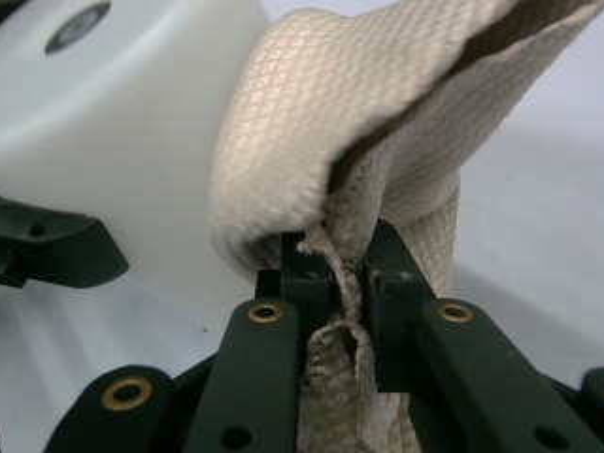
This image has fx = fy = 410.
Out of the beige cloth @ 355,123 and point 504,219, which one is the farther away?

Point 504,219

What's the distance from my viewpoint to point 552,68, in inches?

7.5 inches

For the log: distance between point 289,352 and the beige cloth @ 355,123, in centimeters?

4.2 centimeters

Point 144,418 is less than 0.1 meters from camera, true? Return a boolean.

True

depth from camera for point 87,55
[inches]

3.7 inches

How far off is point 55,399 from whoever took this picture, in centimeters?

20.3 centimeters

